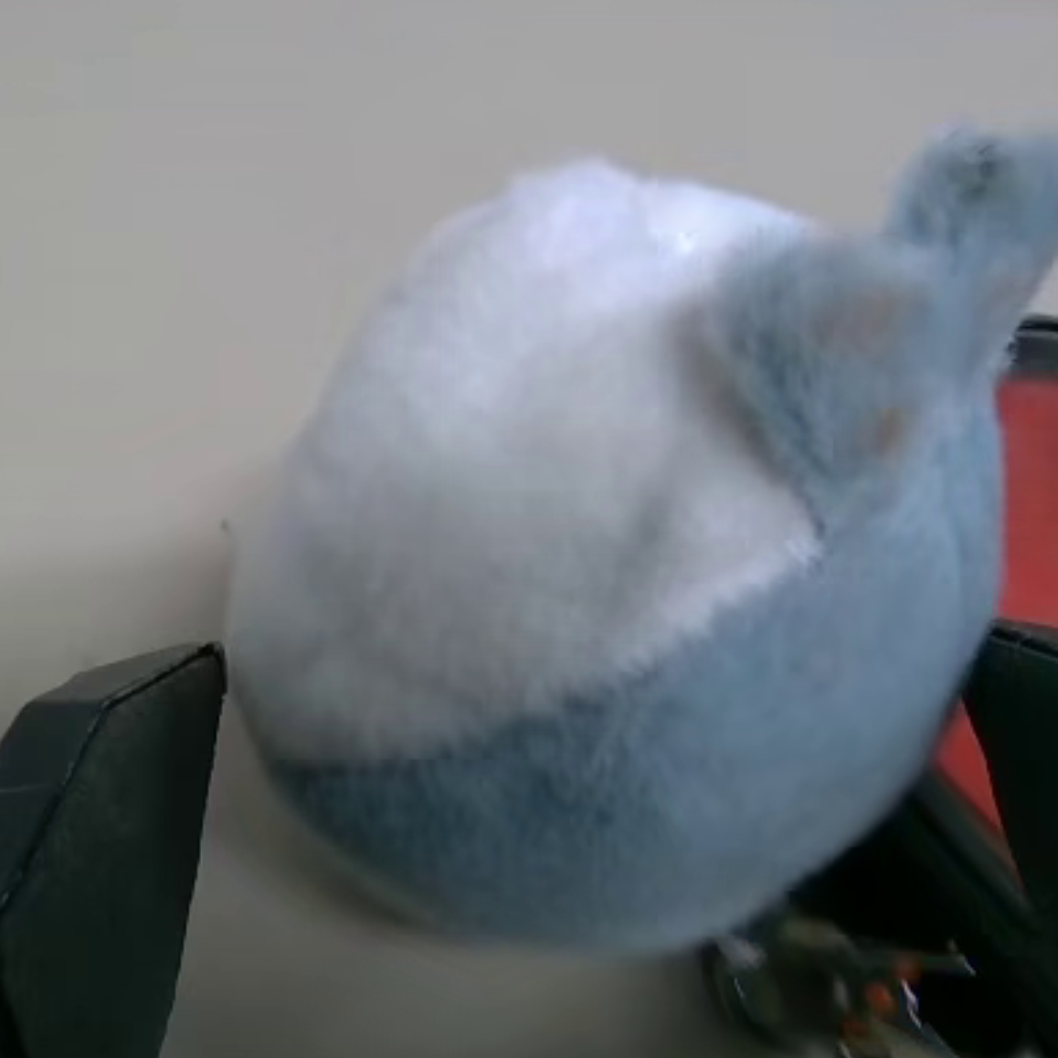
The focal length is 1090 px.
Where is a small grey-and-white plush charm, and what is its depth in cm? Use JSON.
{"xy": [631, 637], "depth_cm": 7.0}
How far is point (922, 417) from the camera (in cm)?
7.0
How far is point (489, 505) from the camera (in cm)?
7.6
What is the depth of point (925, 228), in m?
0.064
